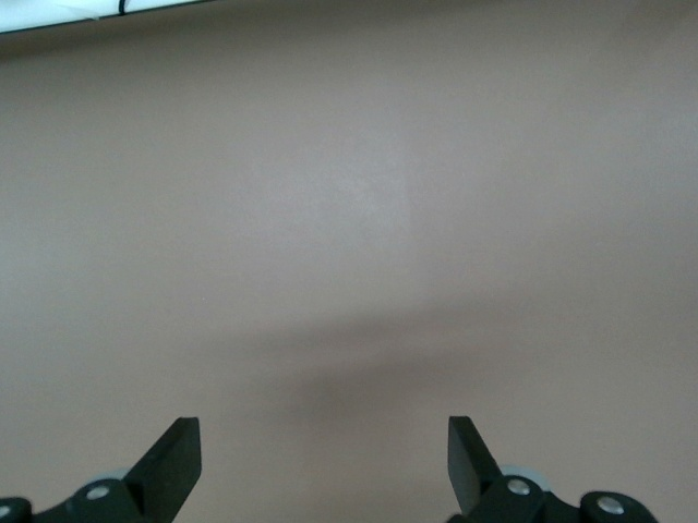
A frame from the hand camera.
Distance (the surface at [103, 126], the surface at [319, 263]) (m): 0.334
Euclidean distance the surface at [189, 397] to the surface at [397, 405] (m): 0.266
Euclidean the surface at [420, 28]–the surface at [303, 150] (m): 0.215
the surface at [103, 126] distance from viewpoint (m): 0.546
the surface at [397, 405] observed depth (m): 0.537
